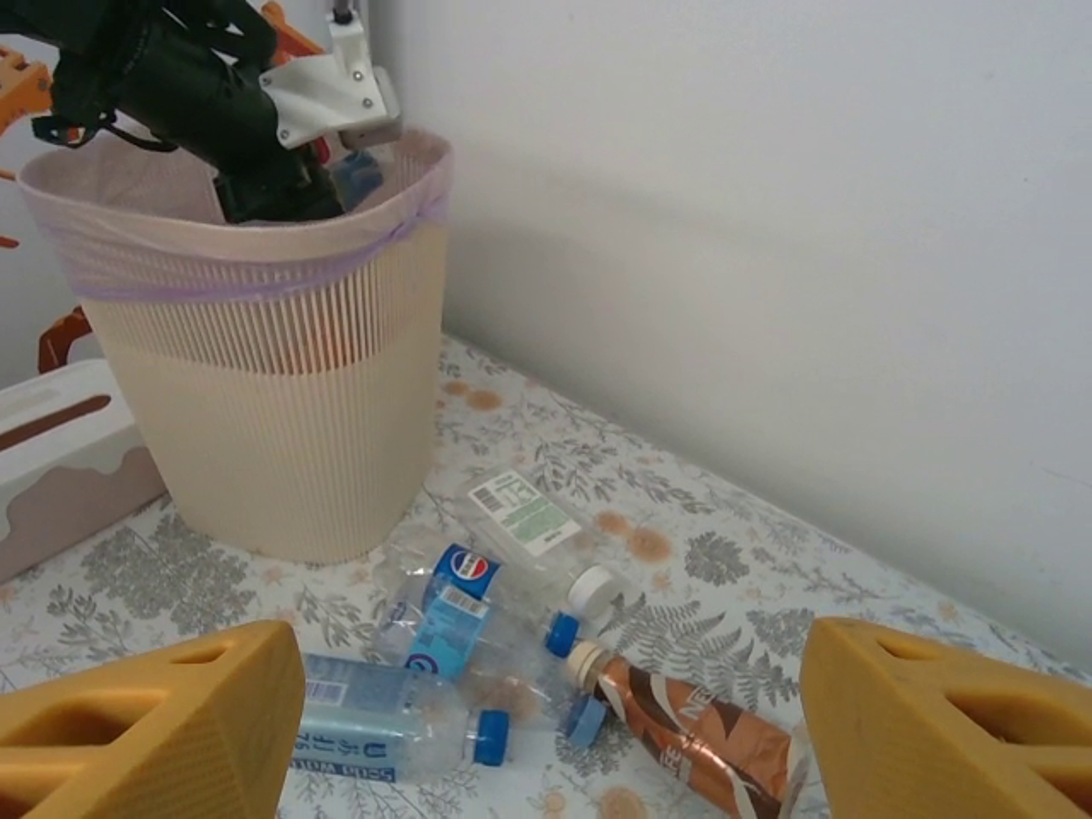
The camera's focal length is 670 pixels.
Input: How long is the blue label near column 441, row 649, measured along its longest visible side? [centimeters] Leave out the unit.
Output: 5.4
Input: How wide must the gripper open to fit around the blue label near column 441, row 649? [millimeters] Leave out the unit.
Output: 36
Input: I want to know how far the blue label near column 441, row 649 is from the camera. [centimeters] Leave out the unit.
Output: 43.6
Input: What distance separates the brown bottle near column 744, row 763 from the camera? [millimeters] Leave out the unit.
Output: 394
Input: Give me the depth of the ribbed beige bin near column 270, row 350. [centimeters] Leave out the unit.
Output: 42.2
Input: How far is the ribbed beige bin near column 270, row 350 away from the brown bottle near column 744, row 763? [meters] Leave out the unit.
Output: 0.382
